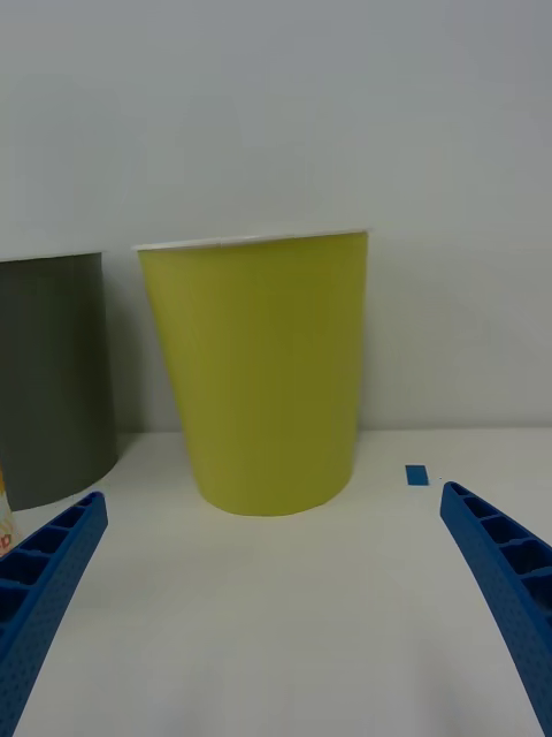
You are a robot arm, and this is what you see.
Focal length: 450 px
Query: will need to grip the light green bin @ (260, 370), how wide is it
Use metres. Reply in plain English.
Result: Roughly 0.168 m.
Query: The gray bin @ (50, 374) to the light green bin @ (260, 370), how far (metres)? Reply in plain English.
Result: They're about 0.204 m apart.
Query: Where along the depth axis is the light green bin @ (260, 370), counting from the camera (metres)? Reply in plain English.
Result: 0.347 m.
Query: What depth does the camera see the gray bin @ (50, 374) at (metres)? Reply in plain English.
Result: That's 0.410 m.
